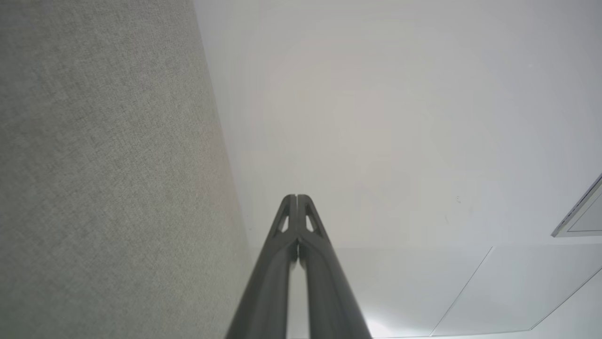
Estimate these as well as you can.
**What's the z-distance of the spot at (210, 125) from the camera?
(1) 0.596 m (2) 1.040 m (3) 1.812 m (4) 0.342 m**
(4)

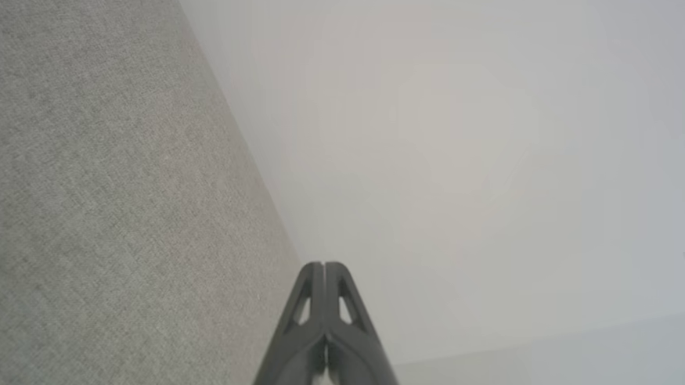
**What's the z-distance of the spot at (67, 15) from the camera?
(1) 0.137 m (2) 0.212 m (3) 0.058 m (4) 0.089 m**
(2)

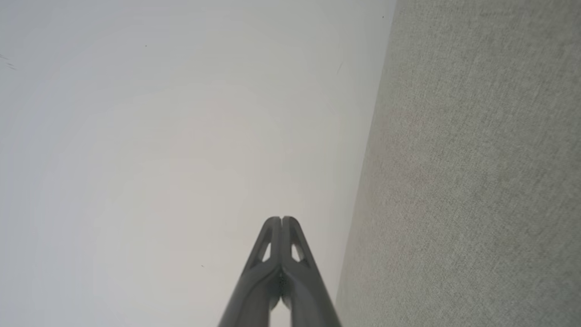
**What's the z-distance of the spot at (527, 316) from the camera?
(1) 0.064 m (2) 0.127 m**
(2)

